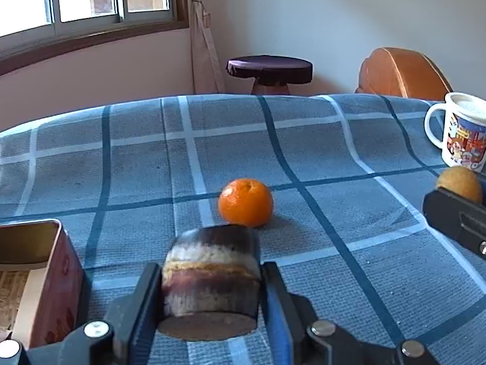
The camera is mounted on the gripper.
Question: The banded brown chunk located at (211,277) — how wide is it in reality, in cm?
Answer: My estimate is 3.5 centimeters.

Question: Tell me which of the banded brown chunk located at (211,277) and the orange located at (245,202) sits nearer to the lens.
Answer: The banded brown chunk, I think.

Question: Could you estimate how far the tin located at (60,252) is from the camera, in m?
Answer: The depth is 0.188 meters.

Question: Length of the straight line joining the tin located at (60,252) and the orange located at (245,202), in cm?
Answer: About 15.0 centimeters.

